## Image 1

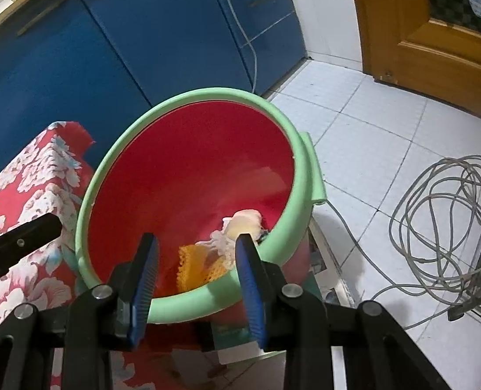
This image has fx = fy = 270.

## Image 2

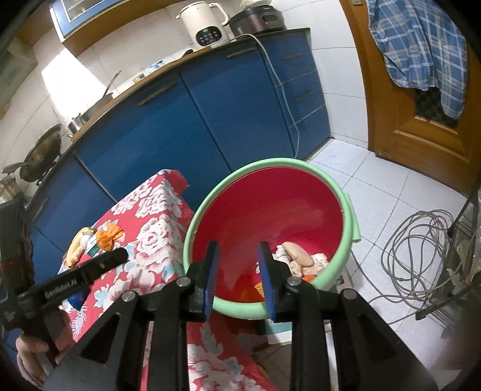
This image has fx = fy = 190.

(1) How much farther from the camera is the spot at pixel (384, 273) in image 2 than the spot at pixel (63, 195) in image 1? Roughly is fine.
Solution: 0.21m
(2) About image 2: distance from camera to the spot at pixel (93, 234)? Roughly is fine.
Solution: approximately 0.38m
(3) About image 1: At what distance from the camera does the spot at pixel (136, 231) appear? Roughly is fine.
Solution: approximately 0.34m
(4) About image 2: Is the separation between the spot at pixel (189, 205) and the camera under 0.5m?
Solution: nope
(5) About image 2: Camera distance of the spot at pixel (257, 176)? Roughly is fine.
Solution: approximately 0.33m
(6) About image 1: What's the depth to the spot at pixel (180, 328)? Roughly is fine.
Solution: approximately 0.37m
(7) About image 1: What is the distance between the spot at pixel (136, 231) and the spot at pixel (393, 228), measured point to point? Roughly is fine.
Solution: approximately 0.64m
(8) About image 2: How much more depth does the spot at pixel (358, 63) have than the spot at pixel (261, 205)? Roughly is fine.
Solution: approximately 0.23m
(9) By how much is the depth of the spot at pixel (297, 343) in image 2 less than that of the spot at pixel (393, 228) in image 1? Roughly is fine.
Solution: 0.60m
